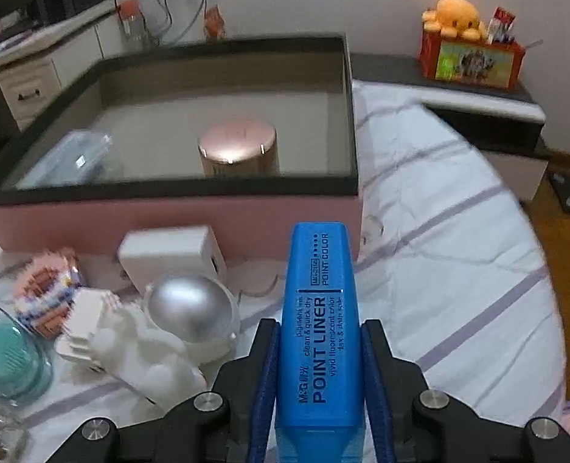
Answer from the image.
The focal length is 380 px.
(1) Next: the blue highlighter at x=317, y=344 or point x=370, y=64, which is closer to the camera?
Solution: The blue highlighter at x=317, y=344
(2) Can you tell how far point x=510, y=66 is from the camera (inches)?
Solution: 38.0 in
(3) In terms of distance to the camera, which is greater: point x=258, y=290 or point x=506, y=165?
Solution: Point x=506, y=165
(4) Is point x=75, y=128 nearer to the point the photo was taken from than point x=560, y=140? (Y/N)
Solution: Y
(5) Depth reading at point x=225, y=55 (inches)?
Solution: 14.1 in
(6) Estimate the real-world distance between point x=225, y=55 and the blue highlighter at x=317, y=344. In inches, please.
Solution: 13.5 in
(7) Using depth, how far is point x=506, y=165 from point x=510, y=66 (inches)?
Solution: 13.1 in
